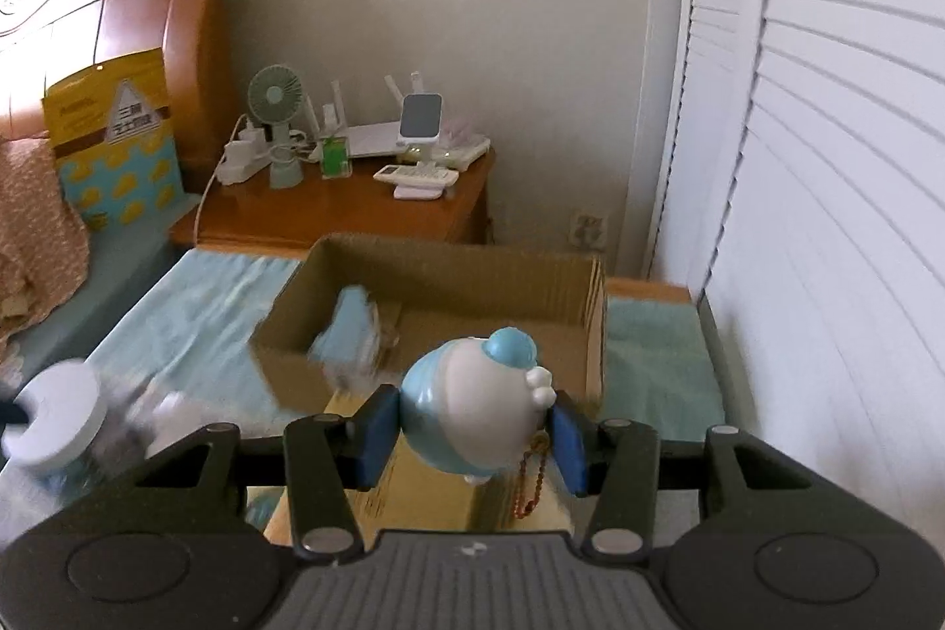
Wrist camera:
The true width of the blue-and-white plush toy is 4.2 cm.
Between the blue-and-white plush toy and the yellow carton, the one that comes first in depth is the blue-and-white plush toy.
Measured point to point, the cardboard box at pixel <441, 292> and the yellow carton at pixel <108, 126> are 73.1 cm apart.
